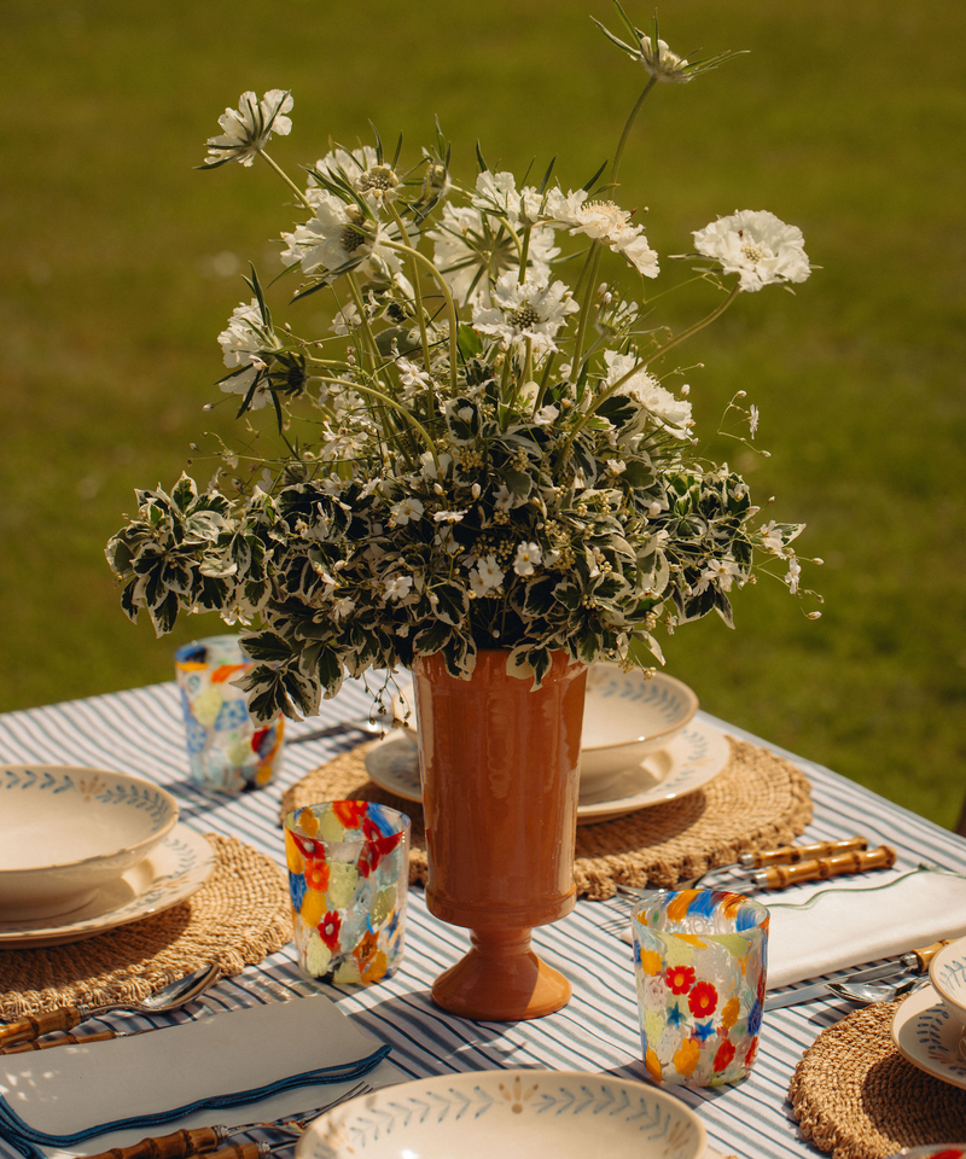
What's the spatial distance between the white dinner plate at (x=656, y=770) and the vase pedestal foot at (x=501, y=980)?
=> ~302 mm
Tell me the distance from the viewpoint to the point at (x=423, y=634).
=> ~1069 mm
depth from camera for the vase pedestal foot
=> ~1175 mm
